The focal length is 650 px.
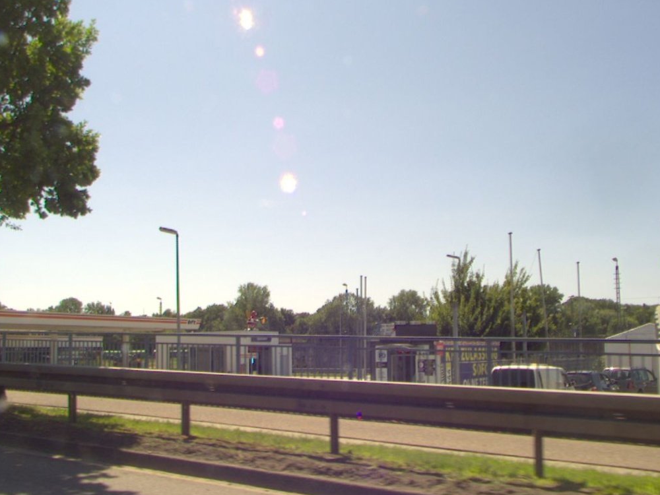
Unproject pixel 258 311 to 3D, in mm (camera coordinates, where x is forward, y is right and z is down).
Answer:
(61036, -6836, 5908)

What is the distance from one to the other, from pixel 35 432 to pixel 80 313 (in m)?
41.2

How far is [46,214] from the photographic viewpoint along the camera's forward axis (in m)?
11.0

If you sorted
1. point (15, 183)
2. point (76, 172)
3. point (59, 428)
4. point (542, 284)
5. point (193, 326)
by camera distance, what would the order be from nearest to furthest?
point (59, 428), point (15, 183), point (76, 172), point (542, 284), point (193, 326)

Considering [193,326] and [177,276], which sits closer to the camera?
[177,276]

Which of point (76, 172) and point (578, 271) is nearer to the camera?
point (76, 172)

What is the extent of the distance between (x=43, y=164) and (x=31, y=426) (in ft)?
12.2

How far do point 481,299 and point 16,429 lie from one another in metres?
23.5

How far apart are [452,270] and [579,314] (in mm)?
8298

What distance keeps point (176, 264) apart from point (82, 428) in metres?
17.5

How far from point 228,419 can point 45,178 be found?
4826 mm

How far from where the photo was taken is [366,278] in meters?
25.2

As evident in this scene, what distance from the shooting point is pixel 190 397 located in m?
6.85

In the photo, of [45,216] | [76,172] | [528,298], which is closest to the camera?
[76,172]

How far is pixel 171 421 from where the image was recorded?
29.8 ft

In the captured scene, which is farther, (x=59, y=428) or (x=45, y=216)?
(x=45, y=216)

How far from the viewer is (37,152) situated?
29.4 feet

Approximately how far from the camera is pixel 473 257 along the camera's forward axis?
29.7 meters

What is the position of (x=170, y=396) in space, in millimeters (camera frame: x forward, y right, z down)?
(6973, -1749, 1581)

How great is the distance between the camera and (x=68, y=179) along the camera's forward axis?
1011cm

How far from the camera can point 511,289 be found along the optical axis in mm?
28262

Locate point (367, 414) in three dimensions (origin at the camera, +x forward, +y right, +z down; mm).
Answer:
(5731, 342, 1454)

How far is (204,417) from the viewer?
951cm
